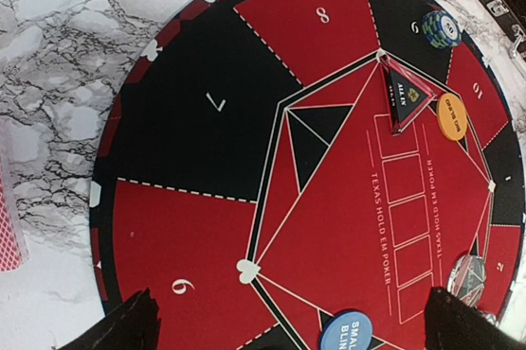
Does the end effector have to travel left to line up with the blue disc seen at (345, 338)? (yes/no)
No
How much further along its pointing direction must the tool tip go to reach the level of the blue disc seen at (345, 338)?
69 mm
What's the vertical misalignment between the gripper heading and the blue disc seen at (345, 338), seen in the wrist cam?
136 mm down
